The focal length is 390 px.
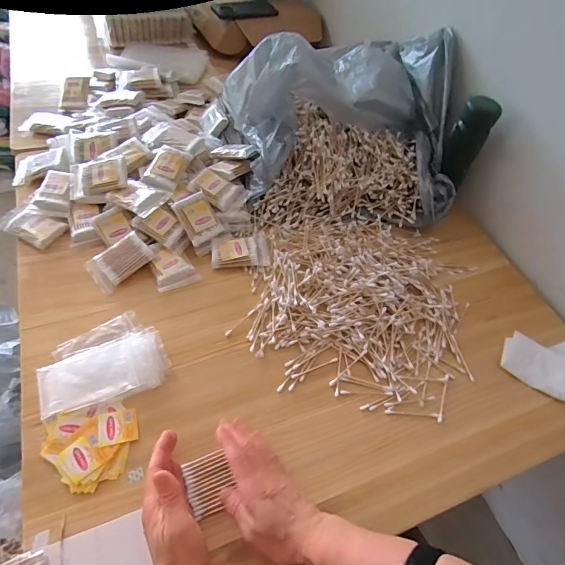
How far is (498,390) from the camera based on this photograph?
49.8cm

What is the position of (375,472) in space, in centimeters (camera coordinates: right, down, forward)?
(10.6, 21.8, 44.6)

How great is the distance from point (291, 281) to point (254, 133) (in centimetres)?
24.0

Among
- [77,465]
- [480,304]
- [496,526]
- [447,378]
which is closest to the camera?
[77,465]

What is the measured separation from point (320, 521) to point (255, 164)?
0.458 m

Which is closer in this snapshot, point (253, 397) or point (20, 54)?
point (253, 397)

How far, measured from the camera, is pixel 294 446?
0.454 metres

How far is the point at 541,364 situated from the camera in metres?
0.509

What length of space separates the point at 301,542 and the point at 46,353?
1.211 ft

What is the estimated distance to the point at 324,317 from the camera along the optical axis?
0.540m

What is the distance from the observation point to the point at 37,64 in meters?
0.886

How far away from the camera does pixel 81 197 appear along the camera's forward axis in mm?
596

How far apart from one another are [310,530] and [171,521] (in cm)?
12.4

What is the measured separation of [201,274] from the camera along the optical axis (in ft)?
1.900

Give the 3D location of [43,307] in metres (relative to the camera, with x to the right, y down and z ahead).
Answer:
(-0.318, 0.034, 0.519)

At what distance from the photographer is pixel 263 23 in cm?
90.3

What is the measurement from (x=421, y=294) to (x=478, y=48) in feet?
1.542

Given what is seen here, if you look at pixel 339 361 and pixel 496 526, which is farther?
pixel 496 526

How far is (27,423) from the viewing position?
1.441ft

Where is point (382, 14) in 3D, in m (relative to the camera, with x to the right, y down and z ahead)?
(0.217, -0.579, 0.844)

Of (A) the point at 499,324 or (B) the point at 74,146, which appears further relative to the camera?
(B) the point at 74,146

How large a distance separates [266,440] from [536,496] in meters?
0.554

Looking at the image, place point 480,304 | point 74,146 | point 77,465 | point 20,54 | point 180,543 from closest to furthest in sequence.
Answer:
point 180,543
point 77,465
point 480,304
point 74,146
point 20,54
